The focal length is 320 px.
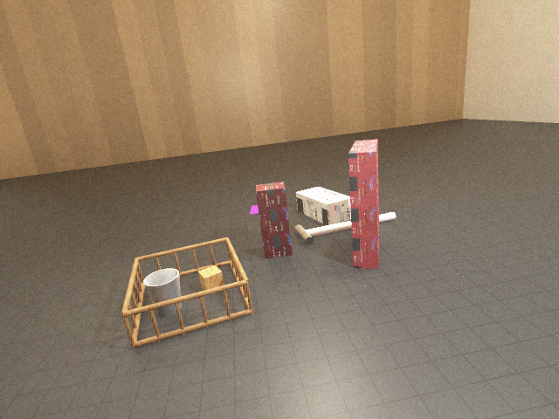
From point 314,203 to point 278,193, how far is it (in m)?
0.310

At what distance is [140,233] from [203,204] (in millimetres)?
348

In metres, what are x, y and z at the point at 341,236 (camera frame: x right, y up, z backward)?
(0.190, -0.082, -0.999)

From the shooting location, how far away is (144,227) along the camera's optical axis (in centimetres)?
129.0

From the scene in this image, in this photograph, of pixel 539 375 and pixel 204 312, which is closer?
pixel 539 375

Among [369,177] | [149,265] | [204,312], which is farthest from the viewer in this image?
[149,265]

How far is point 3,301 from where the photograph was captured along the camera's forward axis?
0.846 metres

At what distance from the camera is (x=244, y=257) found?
0.936m

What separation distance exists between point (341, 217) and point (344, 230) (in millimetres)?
70

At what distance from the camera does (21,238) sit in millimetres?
1329

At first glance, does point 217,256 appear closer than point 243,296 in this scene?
No

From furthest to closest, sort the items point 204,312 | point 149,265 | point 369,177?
point 149,265, point 369,177, point 204,312

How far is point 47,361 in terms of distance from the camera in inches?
23.93

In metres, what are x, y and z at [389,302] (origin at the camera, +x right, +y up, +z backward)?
(0.224, -0.190, -0.662)

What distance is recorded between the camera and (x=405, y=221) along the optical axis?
1052 mm

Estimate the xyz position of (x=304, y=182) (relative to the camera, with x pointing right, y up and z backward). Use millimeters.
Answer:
(131, 145, -1701)

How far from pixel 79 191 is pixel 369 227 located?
2074 millimetres

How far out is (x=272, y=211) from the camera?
2.850 feet

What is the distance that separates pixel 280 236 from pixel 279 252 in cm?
5.0

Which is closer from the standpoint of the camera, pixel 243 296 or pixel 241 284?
pixel 241 284

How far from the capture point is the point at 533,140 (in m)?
2.071

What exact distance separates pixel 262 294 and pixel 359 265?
0.250 m

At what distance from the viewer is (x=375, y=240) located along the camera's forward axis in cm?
76.6
